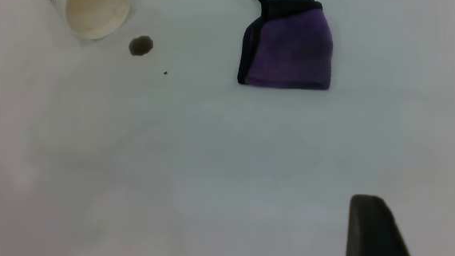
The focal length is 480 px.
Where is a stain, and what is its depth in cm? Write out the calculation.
Location: (140, 45)
Edges: (128, 45), (152, 45)
Apparent size = 152 − 128 = 24 px
True size ≈ 3.1 cm
Distance = focal length × true size / apparent size = 480 × 3.1 / 24 = 62.0 cm
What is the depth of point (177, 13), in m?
0.64
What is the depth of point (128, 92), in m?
0.58
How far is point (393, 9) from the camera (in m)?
0.61
